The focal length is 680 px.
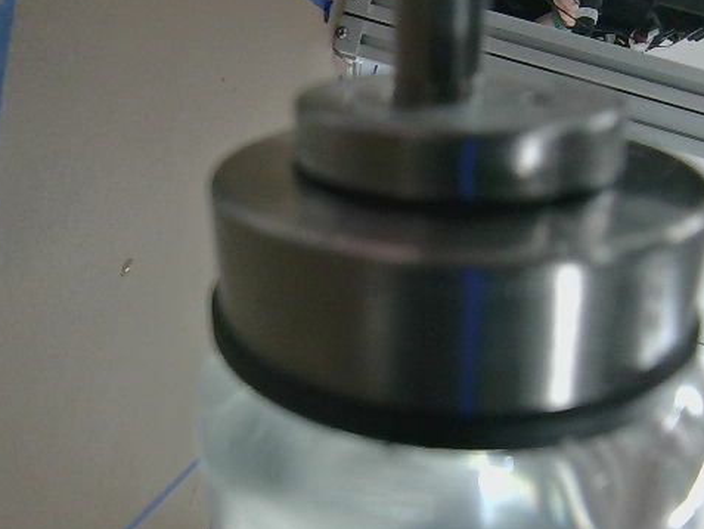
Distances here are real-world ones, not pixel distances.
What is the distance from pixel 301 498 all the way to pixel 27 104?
182 mm

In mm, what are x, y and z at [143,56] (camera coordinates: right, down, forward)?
(-95, -95, 315)

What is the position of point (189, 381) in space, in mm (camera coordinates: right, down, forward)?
(-123, 89, 514)

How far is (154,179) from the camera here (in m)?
0.363

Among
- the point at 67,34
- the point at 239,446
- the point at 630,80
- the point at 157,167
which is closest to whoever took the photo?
the point at 67,34

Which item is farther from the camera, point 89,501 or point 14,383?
point 89,501

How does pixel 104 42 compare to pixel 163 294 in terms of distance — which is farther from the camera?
pixel 163 294

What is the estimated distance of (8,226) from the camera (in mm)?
261

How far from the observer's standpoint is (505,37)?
542 mm

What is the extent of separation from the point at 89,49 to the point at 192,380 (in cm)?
30.1

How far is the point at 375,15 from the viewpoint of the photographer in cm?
56.1

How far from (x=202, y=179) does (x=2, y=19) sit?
19.9cm

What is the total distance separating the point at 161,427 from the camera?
0.489 m

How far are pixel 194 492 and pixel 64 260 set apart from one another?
0.385 m

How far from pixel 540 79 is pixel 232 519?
413 mm

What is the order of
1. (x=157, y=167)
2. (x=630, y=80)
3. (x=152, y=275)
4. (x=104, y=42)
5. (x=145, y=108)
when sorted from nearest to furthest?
1. (x=104, y=42)
2. (x=145, y=108)
3. (x=157, y=167)
4. (x=152, y=275)
5. (x=630, y=80)

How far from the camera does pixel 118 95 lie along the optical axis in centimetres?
30.6

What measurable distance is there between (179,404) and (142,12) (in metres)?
0.298

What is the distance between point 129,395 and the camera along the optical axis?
1.370 feet

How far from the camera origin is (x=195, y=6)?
347mm

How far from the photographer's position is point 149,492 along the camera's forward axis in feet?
1.665

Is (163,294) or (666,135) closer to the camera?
(163,294)

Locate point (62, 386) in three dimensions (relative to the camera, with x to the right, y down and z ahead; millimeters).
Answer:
(-144, 61, 338)
